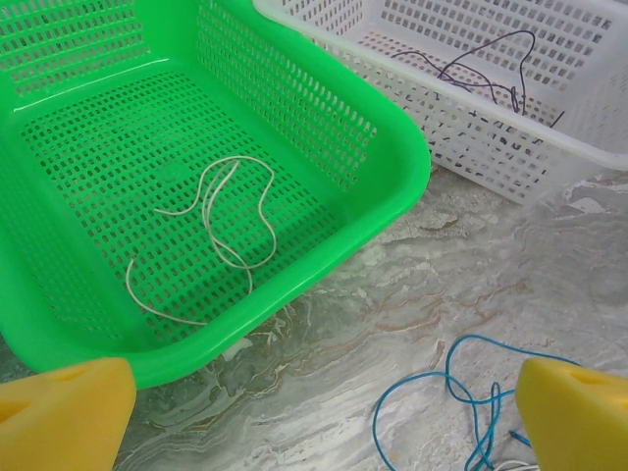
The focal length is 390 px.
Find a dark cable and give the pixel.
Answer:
(491, 84)

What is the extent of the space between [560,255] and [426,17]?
0.34 meters

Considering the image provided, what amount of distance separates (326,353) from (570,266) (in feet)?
0.77

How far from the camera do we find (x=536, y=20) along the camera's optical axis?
43.1cm

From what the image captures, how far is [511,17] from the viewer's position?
440 millimetres

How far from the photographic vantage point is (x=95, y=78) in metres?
0.39

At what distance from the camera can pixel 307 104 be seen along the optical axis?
0.32 m

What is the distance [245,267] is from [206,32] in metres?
0.25

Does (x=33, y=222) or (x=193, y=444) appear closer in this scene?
(x=193, y=444)

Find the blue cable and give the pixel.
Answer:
(461,392)

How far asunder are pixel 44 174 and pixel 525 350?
420mm

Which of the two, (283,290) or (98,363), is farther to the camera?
(283,290)

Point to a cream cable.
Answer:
(235,231)

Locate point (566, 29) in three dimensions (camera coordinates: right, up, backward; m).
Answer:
(0.275, 0.229, -0.423)

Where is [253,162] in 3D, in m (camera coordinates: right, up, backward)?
(-0.061, 0.069, -0.358)

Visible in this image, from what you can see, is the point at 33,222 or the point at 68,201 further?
the point at 68,201

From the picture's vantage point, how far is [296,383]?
261mm

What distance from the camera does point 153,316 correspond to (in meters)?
0.27

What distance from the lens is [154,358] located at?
0.17m

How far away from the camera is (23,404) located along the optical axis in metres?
0.07
